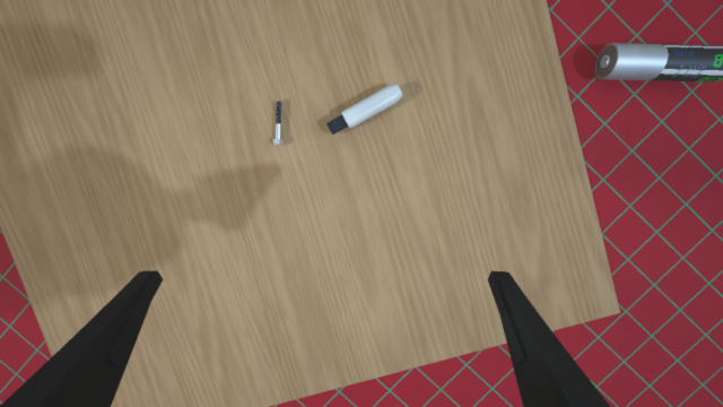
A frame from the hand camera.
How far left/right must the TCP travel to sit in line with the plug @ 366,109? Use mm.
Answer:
Something like 15 mm to the right.
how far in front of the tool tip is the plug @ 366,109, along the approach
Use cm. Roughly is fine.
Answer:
The plug @ 366,109: 14 cm.
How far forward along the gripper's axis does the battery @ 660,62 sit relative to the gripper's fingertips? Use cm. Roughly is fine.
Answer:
About 14 cm.
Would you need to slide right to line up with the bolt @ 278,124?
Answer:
no
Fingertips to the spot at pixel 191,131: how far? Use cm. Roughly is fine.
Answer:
18 cm from the fingertips.
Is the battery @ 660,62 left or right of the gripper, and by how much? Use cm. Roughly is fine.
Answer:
It comes to 19 cm to the right.
